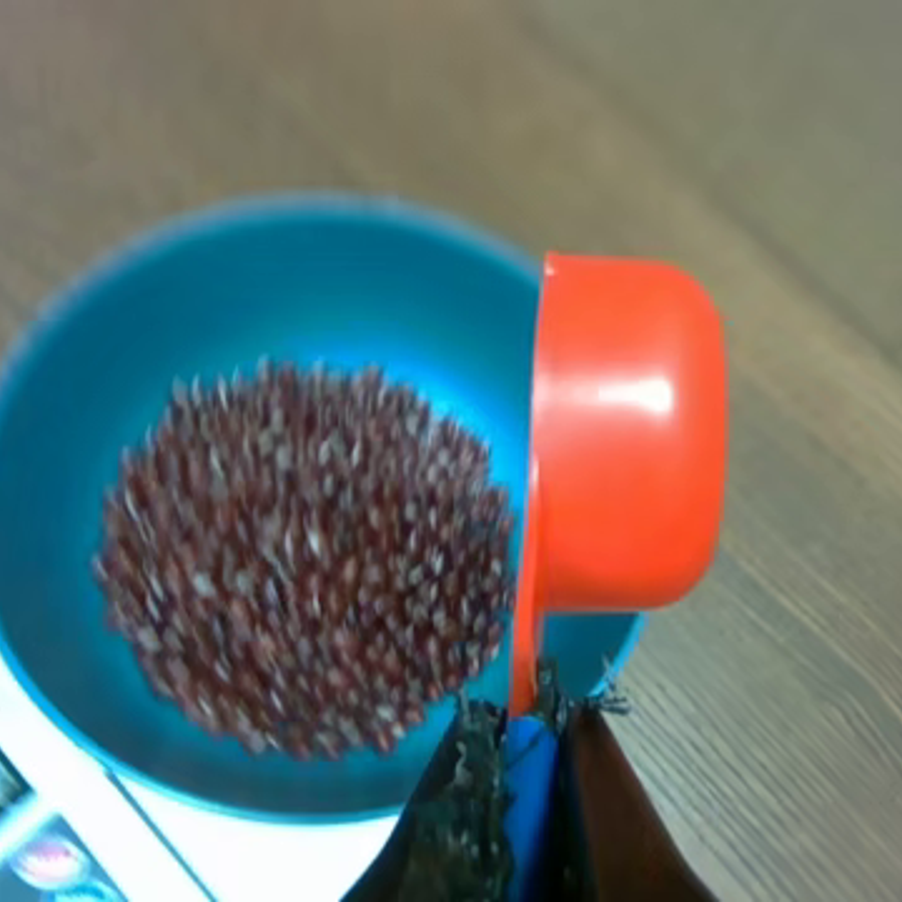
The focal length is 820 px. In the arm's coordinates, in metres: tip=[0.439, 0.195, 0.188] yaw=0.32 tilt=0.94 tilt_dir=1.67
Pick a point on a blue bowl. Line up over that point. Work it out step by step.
Blue bowl: pixel (339, 279)
Going straight down, the gripper lands at: (411, 808)
Gap right in the picture: about -0.036 m
Gap up in the picture: about 0.152 m
Picture right, in the arm's axes = (cos(yaw), sin(yaw)) = (cos(0.32), sin(0.32)) = (0.949, 0.315)
Picture up, in the arm's axes = (-sin(yaw), cos(yaw)) = (-0.315, 0.949)
Move = gap right * picture right + gap up * picture up = -0.036 * (0.949, 0.315) + 0.152 * (-0.315, 0.949) = (-0.082, 0.133) m
Target = tip + move = (0.439, 0.195) + (-0.082, 0.133) = (0.357, 0.328) m
Distance to move = sqrt((-0.082)^2 + 0.133^2) = 0.156 m
Lined up to begin with (within 0.02 m)? 0.156 >= 0.02, so no
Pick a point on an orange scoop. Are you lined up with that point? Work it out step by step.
Orange scoop: pixel (612, 497)
Going straight down, the gripper lands at: (411, 808)
Gap right in the picture: about 0.009 m
Gap up in the picture: about 0.033 m
Picture right, in the arm's axes = (cos(yaw), sin(yaw)) = (cos(0.32), sin(0.32)) = (0.949, 0.315)
Picture up, in the arm's axes = (-sin(yaw), cos(yaw)) = (-0.315, 0.949)
Move = gap right * picture right + gap up * picture up = 0.009 * (0.949, 0.315) + 0.033 * (-0.315, 0.949) = (-0.002, 0.034) m
Target = tip + move = (0.439, 0.195) + (-0.002, 0.034) = (0.437, 0.229) m
Distance to move = sqrt((-0.002)^2 + 0.034^2) = 0.034 m
Lined up (within 0.02 m)? 0.034 >= 0.02, so no
